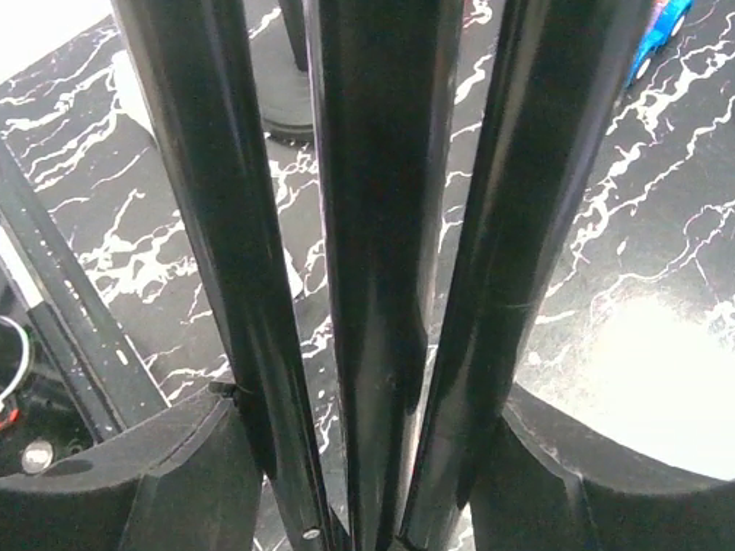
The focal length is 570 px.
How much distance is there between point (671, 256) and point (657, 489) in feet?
1.126

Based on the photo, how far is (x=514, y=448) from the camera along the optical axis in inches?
3.40

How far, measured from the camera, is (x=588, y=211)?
38.1cm

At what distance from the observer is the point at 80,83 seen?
19.37 inches

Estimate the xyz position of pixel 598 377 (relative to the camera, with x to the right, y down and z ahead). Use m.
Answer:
(0.138, 0.061, 0.337)

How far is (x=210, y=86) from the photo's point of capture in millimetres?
66

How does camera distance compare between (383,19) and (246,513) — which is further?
(246,513)

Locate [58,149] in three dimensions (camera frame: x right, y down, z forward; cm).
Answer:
(-25.1, -10.3, 46.5)

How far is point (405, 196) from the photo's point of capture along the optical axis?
78 mm

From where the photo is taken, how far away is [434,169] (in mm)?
78

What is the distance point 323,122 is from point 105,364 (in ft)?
1.192

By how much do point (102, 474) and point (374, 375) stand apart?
0.151ft

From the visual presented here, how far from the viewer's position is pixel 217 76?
0.066 metres

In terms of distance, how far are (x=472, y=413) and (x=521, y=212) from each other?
3.9 cm

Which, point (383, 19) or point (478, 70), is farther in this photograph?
point (478, 70)

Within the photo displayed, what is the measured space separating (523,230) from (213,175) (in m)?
0.040

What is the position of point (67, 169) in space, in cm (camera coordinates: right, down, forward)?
(-23.9, -8.4, 45.5)

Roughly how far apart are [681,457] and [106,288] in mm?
384

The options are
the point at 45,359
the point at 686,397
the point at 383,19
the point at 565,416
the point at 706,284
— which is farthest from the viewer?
the point at 45,359

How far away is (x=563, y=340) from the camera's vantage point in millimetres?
348

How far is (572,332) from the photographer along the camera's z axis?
35.0cm

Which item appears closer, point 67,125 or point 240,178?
point 240,178

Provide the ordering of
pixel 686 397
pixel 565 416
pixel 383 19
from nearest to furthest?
pixel 383 19
pixel 565 416
pixel 686 397
